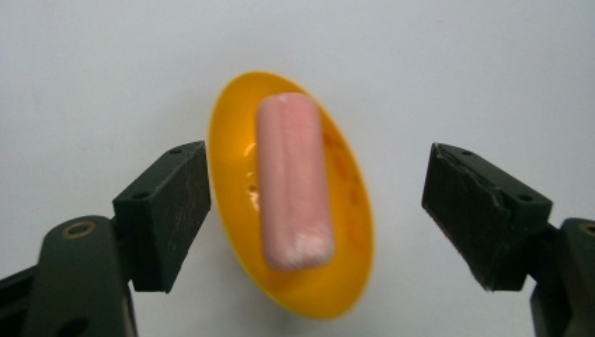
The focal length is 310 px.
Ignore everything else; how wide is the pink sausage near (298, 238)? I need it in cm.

2.7 cm

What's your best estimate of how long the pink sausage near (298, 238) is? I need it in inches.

3.0 in

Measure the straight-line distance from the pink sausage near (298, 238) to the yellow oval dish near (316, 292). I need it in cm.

3.7 cm

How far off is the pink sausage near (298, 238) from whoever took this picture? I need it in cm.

12.0 cm

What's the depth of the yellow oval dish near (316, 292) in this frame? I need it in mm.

141 mm

